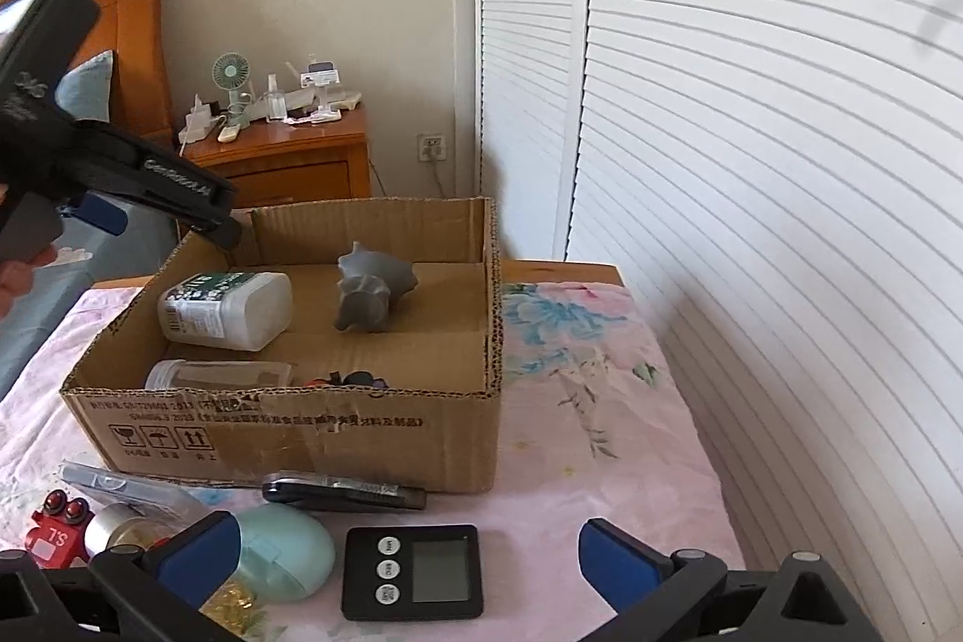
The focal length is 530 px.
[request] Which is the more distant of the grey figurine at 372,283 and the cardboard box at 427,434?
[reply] The grey figurine.
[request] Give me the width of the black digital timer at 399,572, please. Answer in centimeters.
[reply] 6.7 centimeters.
